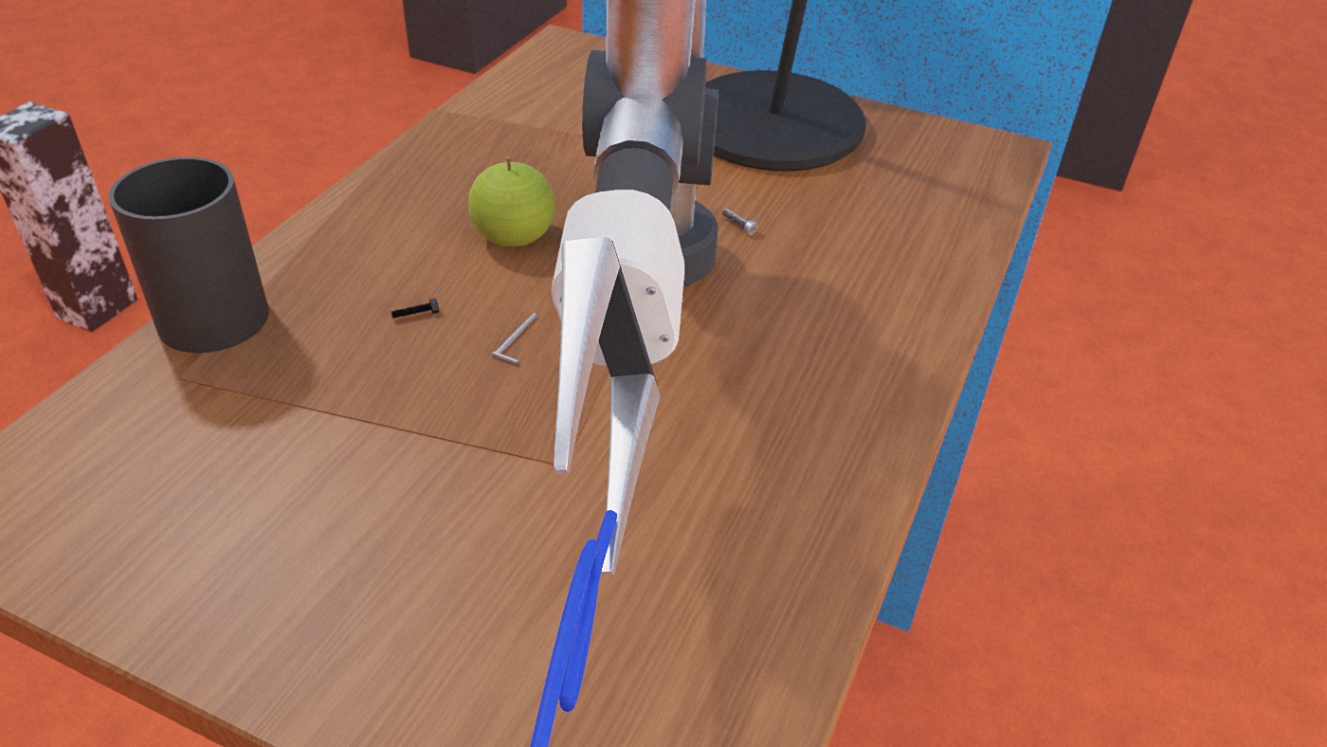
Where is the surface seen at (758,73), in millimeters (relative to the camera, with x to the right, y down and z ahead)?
(91, -286, 1009)

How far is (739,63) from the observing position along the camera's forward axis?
3.799 ft

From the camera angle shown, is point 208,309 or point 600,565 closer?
point 600,565

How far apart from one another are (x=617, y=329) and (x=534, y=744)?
0.227 metres

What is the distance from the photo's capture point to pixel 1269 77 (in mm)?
3106

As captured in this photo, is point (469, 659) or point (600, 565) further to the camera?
point (469, 659)

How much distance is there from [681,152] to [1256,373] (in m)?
1.873

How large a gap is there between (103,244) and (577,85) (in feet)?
4.626

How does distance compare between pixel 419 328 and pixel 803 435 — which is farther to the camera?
pixel 419 328

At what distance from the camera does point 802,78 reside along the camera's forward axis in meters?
1.005

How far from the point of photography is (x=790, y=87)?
989 mm

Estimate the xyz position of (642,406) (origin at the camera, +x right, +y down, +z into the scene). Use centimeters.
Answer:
(-1.1, 1.7, 54.9)

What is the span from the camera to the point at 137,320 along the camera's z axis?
2098 millimetres

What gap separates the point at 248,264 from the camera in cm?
69.9

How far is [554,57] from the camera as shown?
1.061 meters

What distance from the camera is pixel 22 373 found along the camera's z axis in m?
1.971

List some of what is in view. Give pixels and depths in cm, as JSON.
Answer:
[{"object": "bolt", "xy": [417, 309], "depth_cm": 74.0}]

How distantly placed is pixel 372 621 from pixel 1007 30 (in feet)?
2.657
